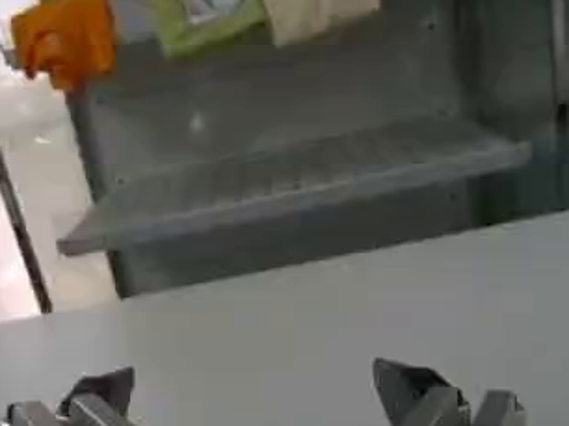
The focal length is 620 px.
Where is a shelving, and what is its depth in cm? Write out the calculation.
Position in the image: (199, 198)
Opposite edges: (83, 222), (498, 137)
Apparent size = sqrt((498 - 83)**2 + (222 - 137)**2) = 424 px
Actual size ~ 86.2 cm
Depth = focal length * actual size / apparent size = 620 * 86.2 / 424 = 126.0 cm
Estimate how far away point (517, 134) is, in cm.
117.5
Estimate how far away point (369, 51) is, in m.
1.429
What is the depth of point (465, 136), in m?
1.264
